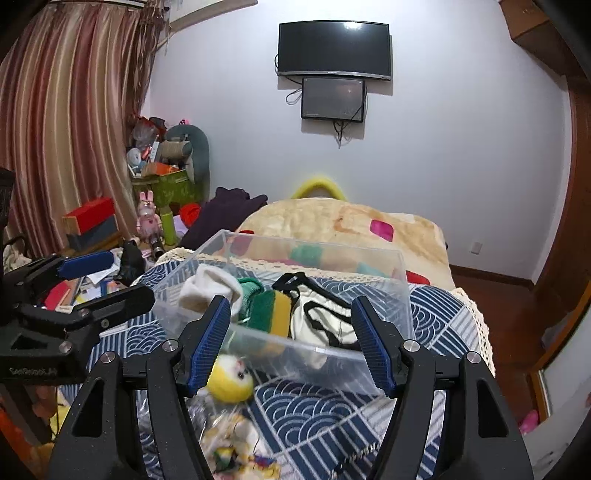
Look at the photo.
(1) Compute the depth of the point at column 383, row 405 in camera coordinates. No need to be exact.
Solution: 16 cm
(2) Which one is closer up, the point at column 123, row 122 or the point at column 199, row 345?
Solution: the point at column 199, row 345
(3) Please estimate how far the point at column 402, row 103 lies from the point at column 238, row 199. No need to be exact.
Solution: 116 cm
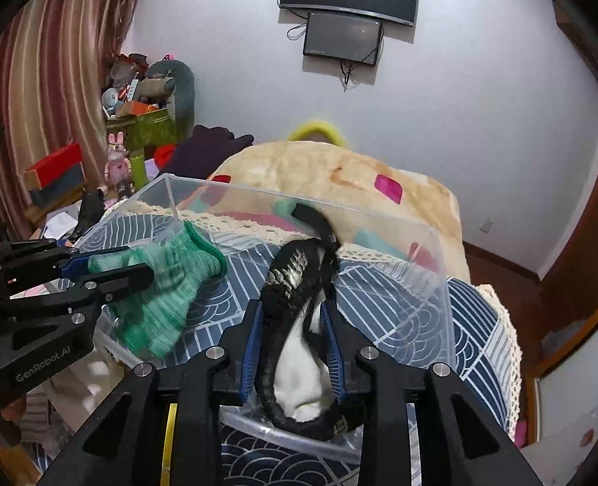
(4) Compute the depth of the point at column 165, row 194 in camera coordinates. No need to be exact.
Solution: 21 cm
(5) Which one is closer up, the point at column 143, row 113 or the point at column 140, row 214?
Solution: the point at column 140, row 214
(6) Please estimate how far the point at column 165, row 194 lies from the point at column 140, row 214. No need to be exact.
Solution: 4 cm
